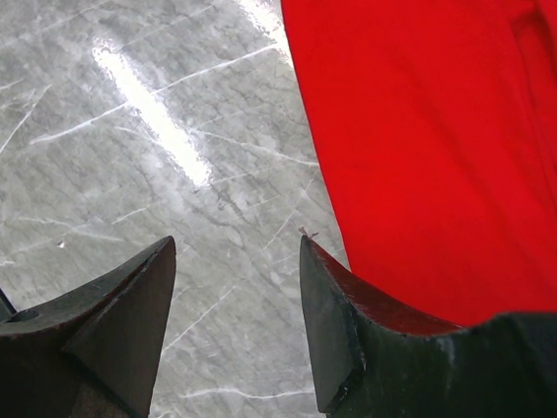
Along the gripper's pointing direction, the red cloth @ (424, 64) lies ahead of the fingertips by 12.2 centimeters.
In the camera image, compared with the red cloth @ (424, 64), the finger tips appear lower.
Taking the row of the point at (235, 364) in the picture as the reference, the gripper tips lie above it.
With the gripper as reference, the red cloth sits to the right.
